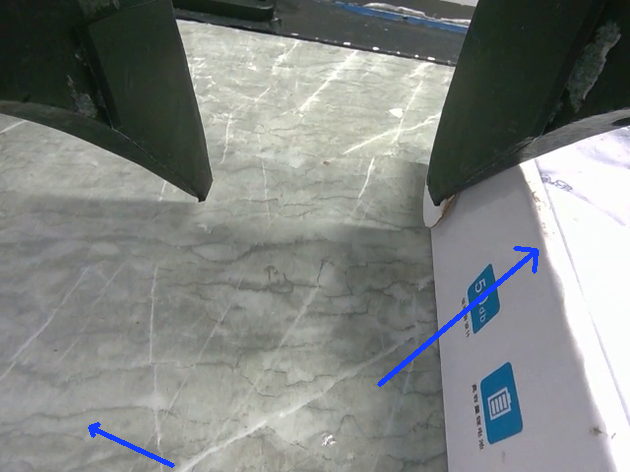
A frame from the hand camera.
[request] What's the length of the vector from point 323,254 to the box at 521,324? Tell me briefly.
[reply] Looks like 7.6 cm.
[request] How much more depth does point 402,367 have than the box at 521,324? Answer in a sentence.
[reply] Point 402,367 is 3.3 cm farther back.
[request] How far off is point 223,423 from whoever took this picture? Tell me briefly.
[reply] Depth: 11.0 cm.
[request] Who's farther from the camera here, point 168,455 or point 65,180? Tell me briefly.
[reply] Looks like point 65,180.
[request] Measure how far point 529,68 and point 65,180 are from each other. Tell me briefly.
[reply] Close to 16.6 cm.
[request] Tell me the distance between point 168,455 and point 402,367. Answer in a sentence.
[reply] I'd say 7.5 cm.
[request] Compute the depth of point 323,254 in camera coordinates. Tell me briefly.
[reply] Estimated at 15.4 cm.
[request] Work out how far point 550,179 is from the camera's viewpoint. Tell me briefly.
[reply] Looks like 10.4 cm.
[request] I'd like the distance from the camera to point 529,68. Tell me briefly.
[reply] Roughly 8.4 cm from the viewpoint.
